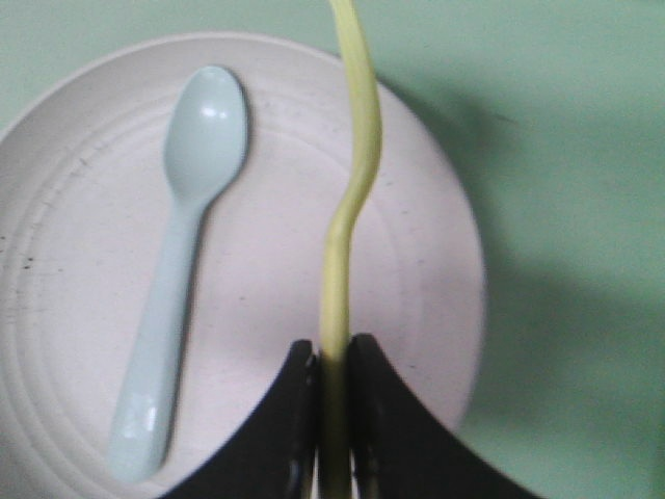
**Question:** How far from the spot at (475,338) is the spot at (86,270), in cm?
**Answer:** approx 15.3 centimetres

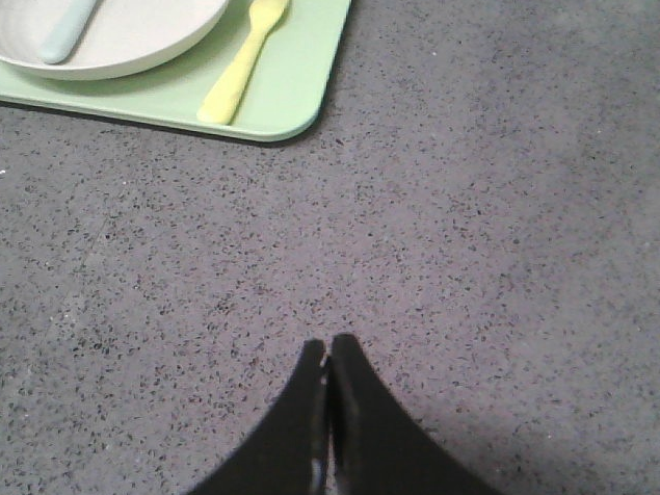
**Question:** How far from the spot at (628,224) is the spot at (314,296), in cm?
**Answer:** approx 18.7 centimetres

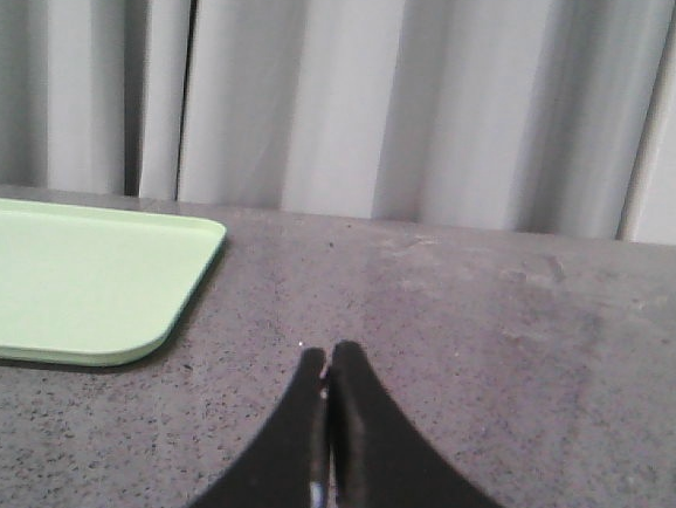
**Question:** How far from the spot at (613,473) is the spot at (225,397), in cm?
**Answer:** approx 19.5 centimetres

